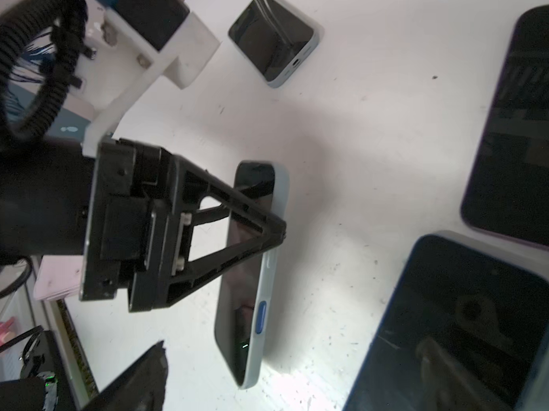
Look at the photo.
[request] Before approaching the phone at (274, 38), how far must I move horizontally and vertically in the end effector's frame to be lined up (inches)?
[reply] Left: 1.1 in, then up: 4.4 in
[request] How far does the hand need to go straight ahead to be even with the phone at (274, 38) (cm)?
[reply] About 30.3 cm
